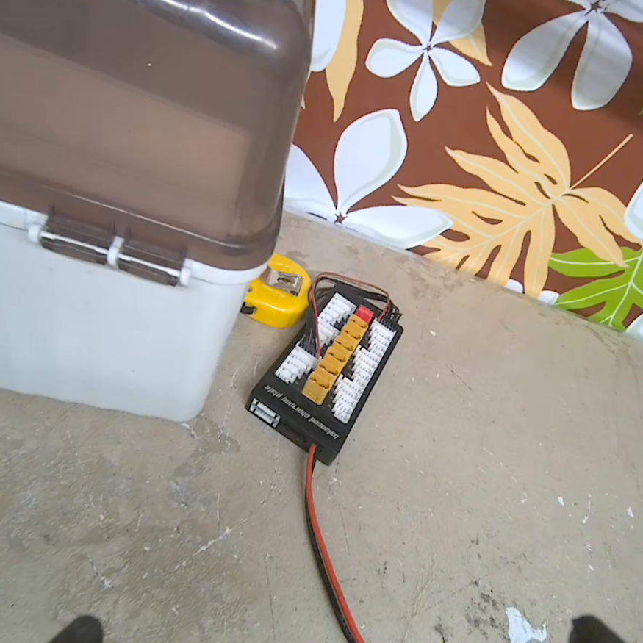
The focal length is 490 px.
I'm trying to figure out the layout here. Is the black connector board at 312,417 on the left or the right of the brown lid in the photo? right
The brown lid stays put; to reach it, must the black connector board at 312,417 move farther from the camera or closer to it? closer
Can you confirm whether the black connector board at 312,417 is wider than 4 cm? yes
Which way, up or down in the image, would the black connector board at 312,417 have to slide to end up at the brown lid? up
